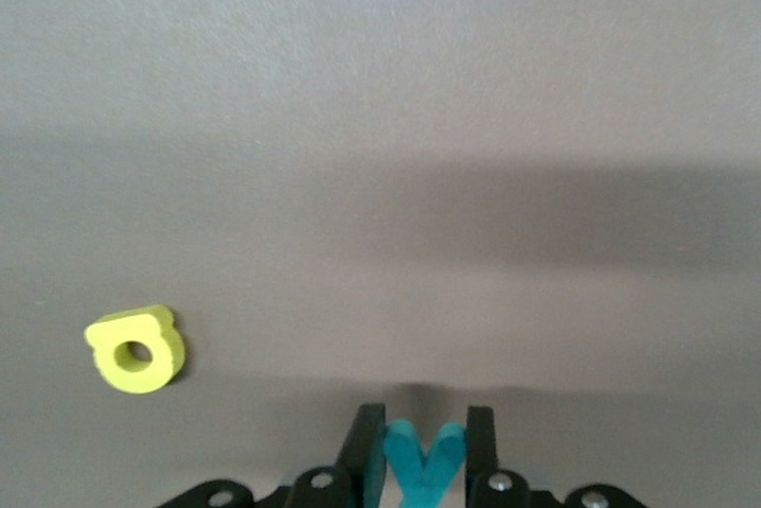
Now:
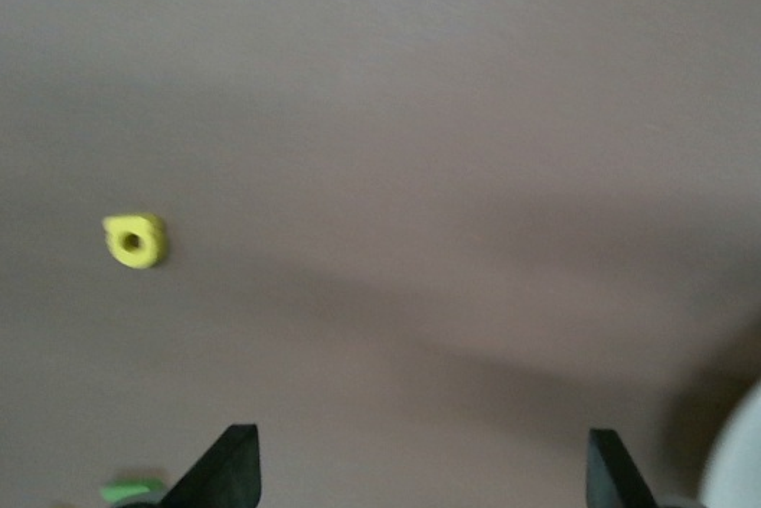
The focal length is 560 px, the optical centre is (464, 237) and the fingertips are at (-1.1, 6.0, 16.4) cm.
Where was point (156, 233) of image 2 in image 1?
[169, 334]
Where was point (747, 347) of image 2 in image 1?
out of view
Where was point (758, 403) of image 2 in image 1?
out of view
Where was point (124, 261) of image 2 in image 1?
[124, 387]
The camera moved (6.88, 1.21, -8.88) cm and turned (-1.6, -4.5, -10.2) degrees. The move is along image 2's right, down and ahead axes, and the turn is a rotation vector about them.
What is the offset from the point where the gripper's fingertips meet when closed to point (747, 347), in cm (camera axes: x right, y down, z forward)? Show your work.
Same point in image 1: out of view, so can't triangulate
Depth by eye ≈ 24.4 cm
Right of the camera = (x - centre x) · depth / focal length = (747 - 464) · 24.4 / 560 = 12.3 cm
Down from the camera = (y - centre y) · depth / focal length = (347 - 237) · 24.4 / 560 = 4.8 cm
Offset = (right, down, depth) - fingertips = (12.3, 4.8, 24.4) - (-1.1, 6.0, 16.4) = (13.4, -1.2, 8.0) cm
Would the fingertips close on that exact spot? no
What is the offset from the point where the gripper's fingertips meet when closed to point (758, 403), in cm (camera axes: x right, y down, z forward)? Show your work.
Same point in image 1: out of view, so can't triangulate
Depth by eye ≈ 22.6 cm
Right of the camera ≈ 12.0 cm
Down from the camera ≈ 6.8 cm
Offset = (right, down, depth) - fingertips = (12.0, 6.8, 22.6) - (-1.1, 6.0, 16.4) = (13.1, 0.8, 6.2) cm
Would the fingertips close on that exact spot? no
